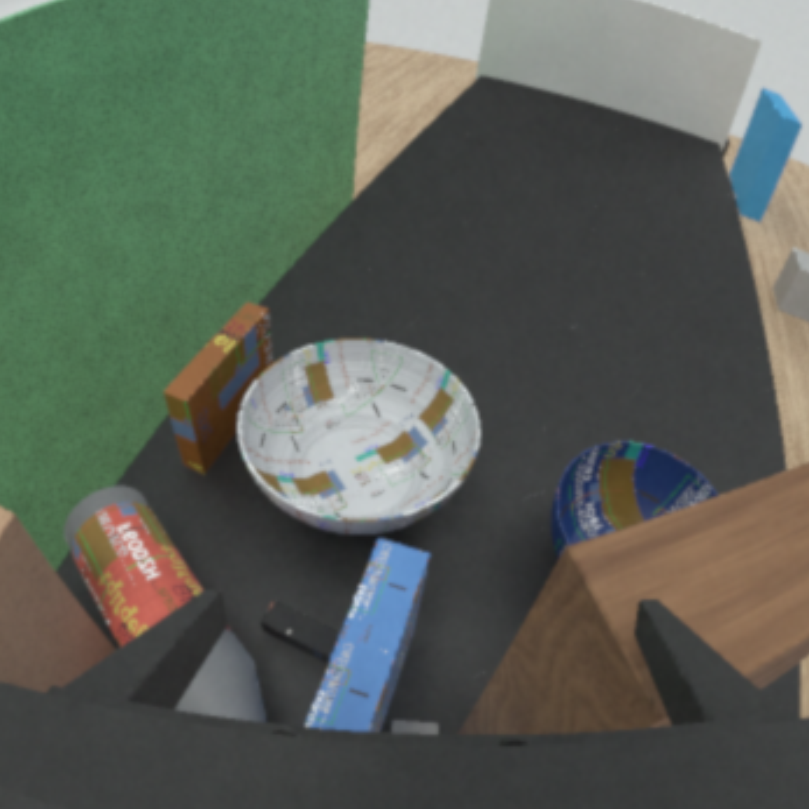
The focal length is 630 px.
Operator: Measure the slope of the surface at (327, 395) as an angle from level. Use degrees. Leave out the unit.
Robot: 47
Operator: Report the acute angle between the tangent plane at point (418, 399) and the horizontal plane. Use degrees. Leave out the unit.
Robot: 53
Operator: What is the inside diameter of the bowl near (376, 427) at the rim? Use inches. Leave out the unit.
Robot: 6.3
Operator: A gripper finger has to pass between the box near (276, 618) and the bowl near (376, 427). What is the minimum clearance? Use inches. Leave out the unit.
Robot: 2.1
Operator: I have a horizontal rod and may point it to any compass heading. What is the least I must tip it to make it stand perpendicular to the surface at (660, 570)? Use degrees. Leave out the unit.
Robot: 90
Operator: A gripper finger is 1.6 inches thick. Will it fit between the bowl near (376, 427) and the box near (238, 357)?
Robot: no
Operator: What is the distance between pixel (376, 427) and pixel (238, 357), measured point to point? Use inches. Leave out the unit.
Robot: 4.7
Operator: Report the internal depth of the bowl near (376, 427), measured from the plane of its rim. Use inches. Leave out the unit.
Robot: 2.3
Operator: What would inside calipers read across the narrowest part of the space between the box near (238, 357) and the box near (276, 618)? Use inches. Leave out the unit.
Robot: 4.8
